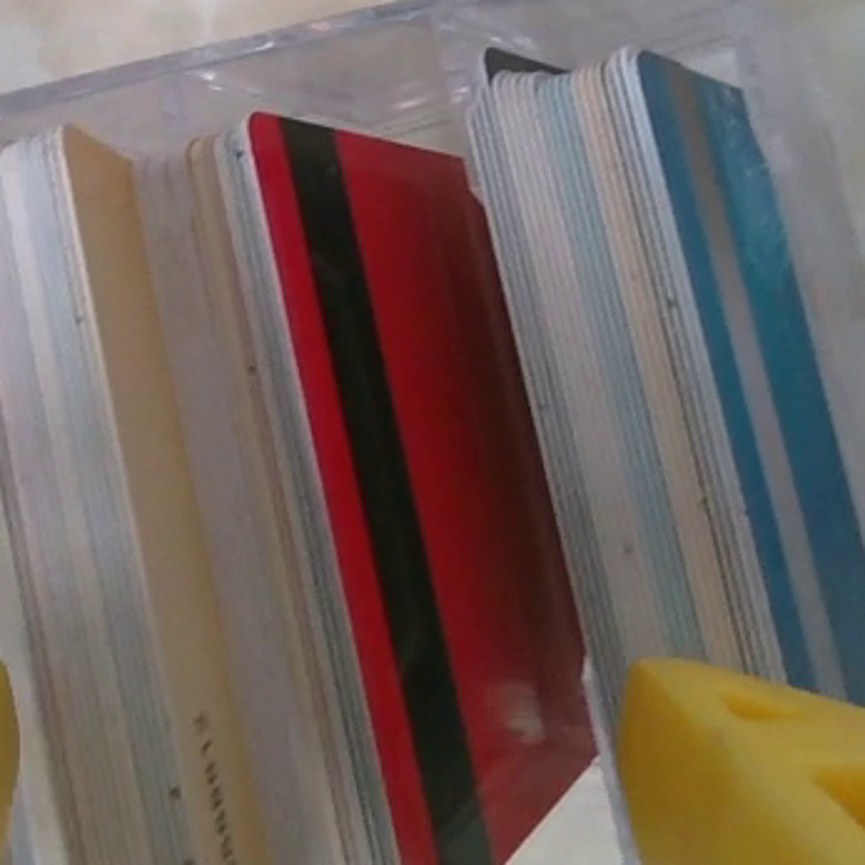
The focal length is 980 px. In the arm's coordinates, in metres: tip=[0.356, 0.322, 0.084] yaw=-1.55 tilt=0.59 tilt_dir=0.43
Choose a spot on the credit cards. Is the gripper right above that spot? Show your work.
Credit cards: pixel (400, 477)
Spot straight below the gripper: (324, 700)
Gap right in the image ≈ 0.005 m
Gap up in the image ≈ 0.021 m
Image right, in the arm's axes = (cos(yaw), sin(yaw)) = (cos(-1.55), sin(-1.55)) = (0.021, -1.000)
Image up, in the arm's axes = (-sin(yaw), cos(yaw)) = (1.000, 0.021)
Move = gap right × image right + gap up × image up = 0.005 × (0.021, -1.000) + 0.021 × (1.000, 0.021) = (0.021, -0.005) m
Target = tip + move = (0.356, 0.322) + (0.021, -0.005) = (0.377, 0.317) m
Distance to move = √(0.021² + (-0.005)²) = 0.022 m
Lined up (within 0.02 m)? 0.022 ≥ 0.02, so no
